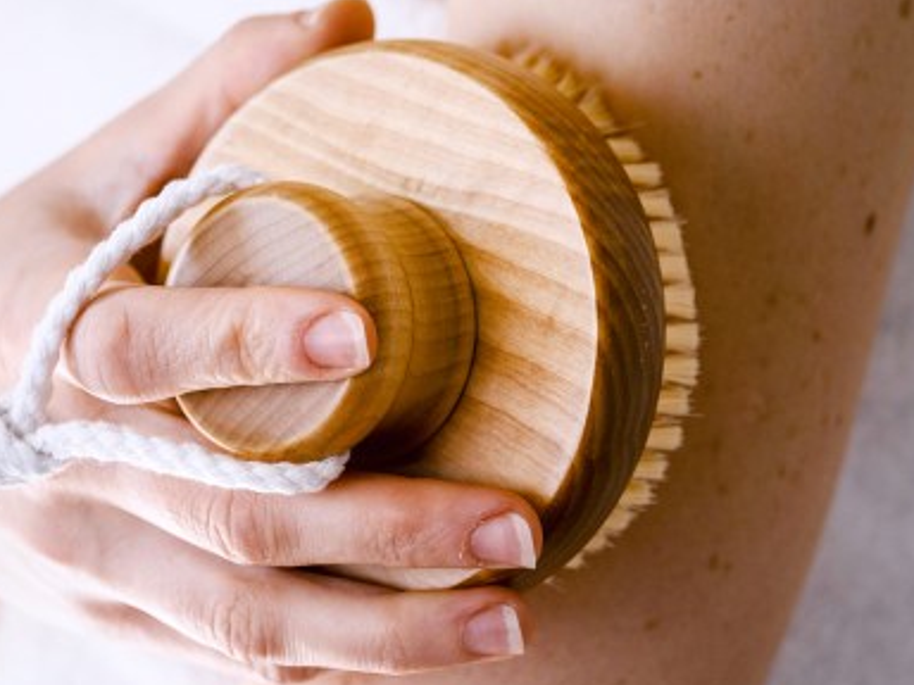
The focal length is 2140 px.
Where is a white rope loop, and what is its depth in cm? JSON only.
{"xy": [39, 443], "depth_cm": 33.6}
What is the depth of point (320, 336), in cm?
31.0
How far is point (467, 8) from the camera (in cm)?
36.8
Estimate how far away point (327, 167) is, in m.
0.344
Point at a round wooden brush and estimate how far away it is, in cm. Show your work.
Location: (462, 284)
Edge pixels: (272, 84), (653, 493)
Apparent size = sqrt((653 - 272)**2 + (493 - 84)**2) = 559 px
Physical size ~ 8.4 cm
Distance from the camera = focal length * physical size / apparent size = 2140 * 8.4 / 559 = 32.2 cm
